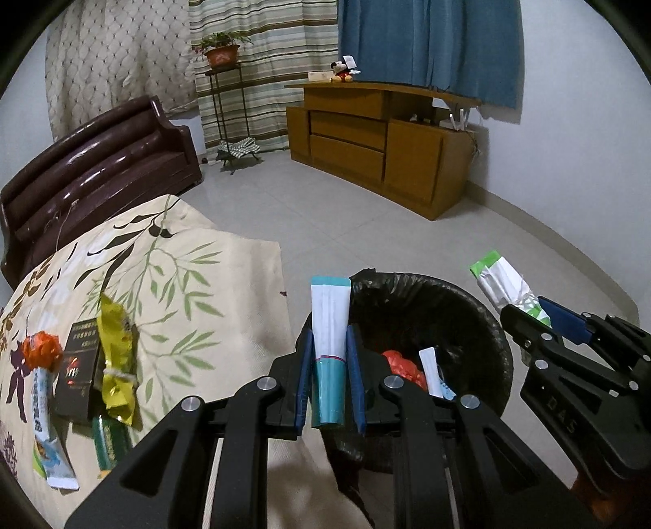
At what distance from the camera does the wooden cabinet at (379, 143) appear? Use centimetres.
approximately 122.6 centimetres
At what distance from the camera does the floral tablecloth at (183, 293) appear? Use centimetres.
approximately 16.9 centimetres
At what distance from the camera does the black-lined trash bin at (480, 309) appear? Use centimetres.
approximately 26.6 centimetres
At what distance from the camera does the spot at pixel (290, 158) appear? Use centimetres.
approximately 202.3 centimetres
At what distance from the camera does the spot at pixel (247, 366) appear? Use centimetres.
approximately 13.5 centimetres
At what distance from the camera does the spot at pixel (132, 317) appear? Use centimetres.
approximately 15.7 centimetres
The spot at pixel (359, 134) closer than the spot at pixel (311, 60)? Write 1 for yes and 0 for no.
1
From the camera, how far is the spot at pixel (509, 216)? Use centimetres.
approximately 128.6 centimetres
